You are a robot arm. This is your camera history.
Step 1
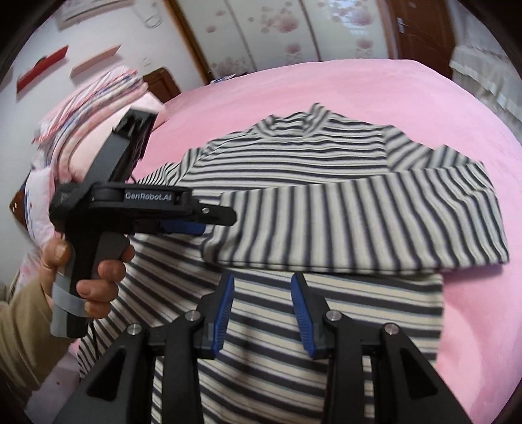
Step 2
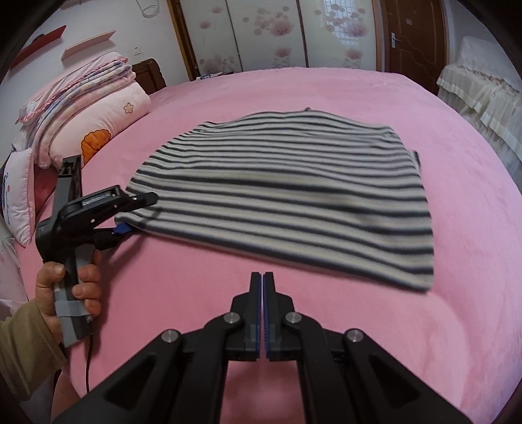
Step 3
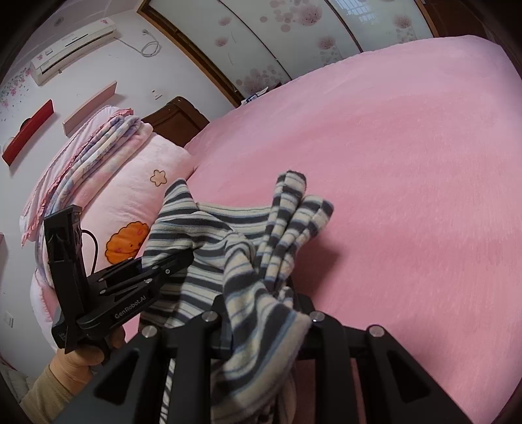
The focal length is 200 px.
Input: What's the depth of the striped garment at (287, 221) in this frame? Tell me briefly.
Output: Somewhere near 11.3 centimeters.
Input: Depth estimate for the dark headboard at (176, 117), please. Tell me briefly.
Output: Around 125.2 centimeters.
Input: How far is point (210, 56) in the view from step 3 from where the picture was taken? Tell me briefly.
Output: Somewhere near 143.3 centimeters.
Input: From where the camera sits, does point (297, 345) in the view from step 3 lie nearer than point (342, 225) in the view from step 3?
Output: yes
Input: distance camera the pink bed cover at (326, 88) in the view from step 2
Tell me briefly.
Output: 55.3 centimeters from the camera.
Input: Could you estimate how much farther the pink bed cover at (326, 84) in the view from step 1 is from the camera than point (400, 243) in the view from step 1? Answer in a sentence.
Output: Depth difference is 35.7 centimeters.
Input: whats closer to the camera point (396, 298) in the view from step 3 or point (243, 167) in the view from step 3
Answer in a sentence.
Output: Point (396, 298) in the view from step 3 is the nearer one.
